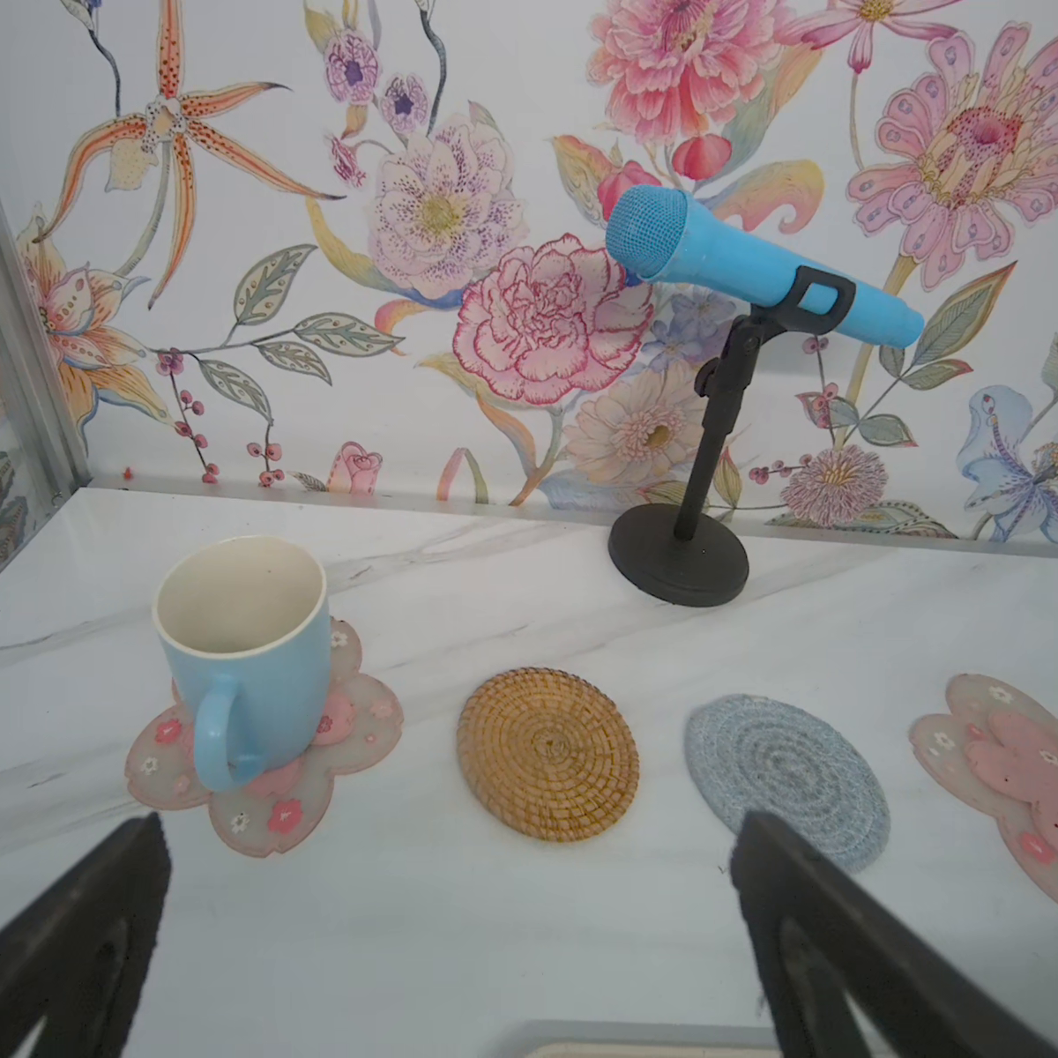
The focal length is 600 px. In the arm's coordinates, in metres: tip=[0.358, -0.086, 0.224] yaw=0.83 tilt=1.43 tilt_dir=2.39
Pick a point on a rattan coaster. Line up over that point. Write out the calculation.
Rattan coaster: pixel (546, 747)
Spot straight below the gripper: below the picture
Offset right in the picture ≈ 0.075 m
Offset up in the picture ≈ 0.169 m
Picture right, in the arm's axes = (cos(yaw), sin(yaw)) = (cos(0.83), sin(0.83)) = (0.675, 0.738)
Picture up, in the arm's axes = (-sin(yaw), cos(yaw)) = (-0.738, 0.675)
Move = offset right × picture right + offset up × picture up = 0.075 × (0.675, 0.738) + 0.169 × (-0.738, 0.675) = (-0.074, 0.169) m
New position = tip + move = (0.358, -0.086) + (-0.074, 0.169) = (0.284, 0.083) m
Length of the move = √((-0.074)² + 0.169²) = 0.184 m
Lined up already (within 0.02 m)? 0.184 ≥ 0.02, so no
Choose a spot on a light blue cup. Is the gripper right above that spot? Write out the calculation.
Light blue cup: pixel (241, 614)
Spot straight below the gripper: below the picture
Offset right in the picture ≈ -0.107 m
Offset up in the picture ≈ 0.204 m
Picture right, in the arm's axes = (cos(yaw), sin(yaw)) = (cos(0.83), sin(0.83)) = (0.675, 0.738)
Picture up, in the arm's axes = (-sin(yaw), cos(yaw)) = (-0.738, 0.675)
Move = offset right × picture right + offset up × picture up = -0.107 × (0.675, 0.738) + 0.204 × (-0.738, 0.675) = (-0.223, 0.059) m
New position = tip + move = (0.358, -0.086) + (-0.223, 0.059) = (0.135, -0.027) m
Length of the move = √((-0.223)² + 0.059²) = 0.231 m
Lined up (within 0.02 m)? 0.231 ≥ 0.02, so no
